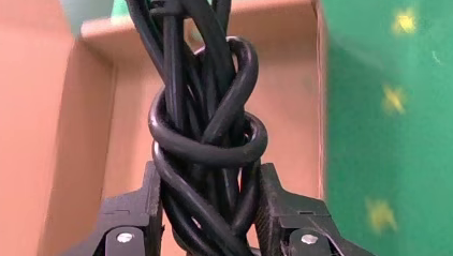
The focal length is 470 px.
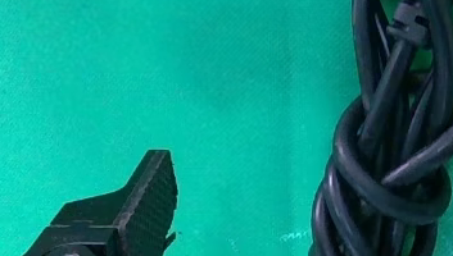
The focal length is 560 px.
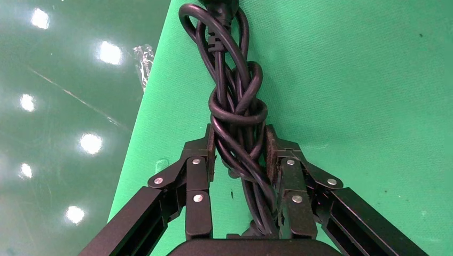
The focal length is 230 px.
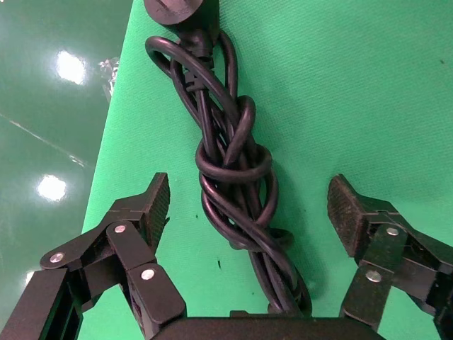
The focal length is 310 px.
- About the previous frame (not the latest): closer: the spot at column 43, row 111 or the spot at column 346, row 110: The spot at column 346, row 110
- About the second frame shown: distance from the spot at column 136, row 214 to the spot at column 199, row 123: 8 cm
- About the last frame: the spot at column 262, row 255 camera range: 17 cm
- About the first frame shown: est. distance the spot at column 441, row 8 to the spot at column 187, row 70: 22 cm
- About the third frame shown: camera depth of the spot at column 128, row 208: 9 cm
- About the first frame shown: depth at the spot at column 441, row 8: 31 cm
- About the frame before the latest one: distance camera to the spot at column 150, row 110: 21 cm
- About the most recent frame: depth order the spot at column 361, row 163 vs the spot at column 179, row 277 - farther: The spot at column 179, row 277
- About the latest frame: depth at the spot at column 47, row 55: 23 cm
